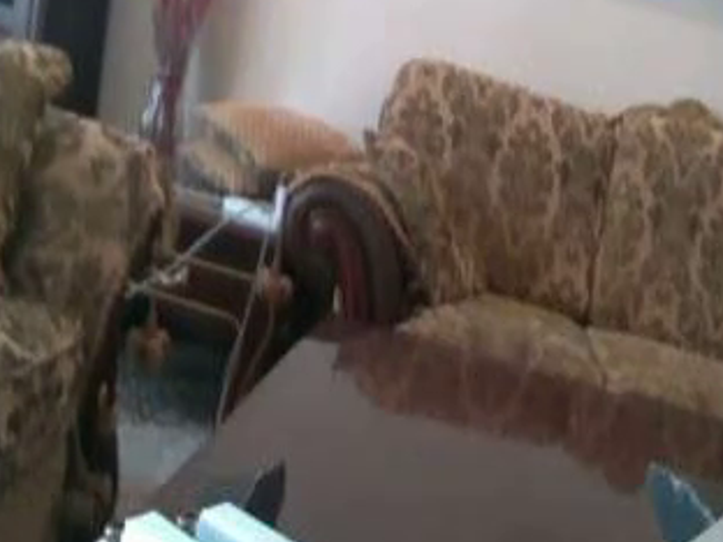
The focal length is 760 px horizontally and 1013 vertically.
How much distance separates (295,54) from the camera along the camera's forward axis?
2.874 m

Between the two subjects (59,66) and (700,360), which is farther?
(700,360)

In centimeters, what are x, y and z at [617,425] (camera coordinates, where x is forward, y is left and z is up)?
(129.3, -45.2, -20.2)

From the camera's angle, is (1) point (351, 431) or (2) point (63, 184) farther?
(2) point (63, 184)

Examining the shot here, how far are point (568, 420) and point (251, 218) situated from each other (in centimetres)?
111.1

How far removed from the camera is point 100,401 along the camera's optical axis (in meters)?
1.553

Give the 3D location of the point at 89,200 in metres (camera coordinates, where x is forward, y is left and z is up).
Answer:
(1.471, 0.507, 0.102)

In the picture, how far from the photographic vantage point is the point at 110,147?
4.940ft

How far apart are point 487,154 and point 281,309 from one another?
826mm

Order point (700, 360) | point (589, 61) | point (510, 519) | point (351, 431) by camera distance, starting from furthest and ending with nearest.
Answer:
1. point (589, 61)
2. point (700, 360)
3. point (351, 431)
4. point (510, 519)

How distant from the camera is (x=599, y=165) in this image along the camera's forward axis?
2419 millimetres

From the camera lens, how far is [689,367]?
6.538 feet

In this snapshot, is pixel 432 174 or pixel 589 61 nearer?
pixel 432 174

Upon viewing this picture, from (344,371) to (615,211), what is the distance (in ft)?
4.882

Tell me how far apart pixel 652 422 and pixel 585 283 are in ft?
3.458

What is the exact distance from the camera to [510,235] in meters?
2.411

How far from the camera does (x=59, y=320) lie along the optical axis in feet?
4.424

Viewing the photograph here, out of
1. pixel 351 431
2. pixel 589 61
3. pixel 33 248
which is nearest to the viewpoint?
pixel 351 431

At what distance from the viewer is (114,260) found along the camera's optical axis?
4.774 feet

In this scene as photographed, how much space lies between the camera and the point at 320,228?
194.5 centimetres

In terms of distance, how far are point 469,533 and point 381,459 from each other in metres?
0.156

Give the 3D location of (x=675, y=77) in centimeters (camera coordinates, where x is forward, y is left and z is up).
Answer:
(261.8, -114.2, 52.7)

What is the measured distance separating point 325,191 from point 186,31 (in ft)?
3.613
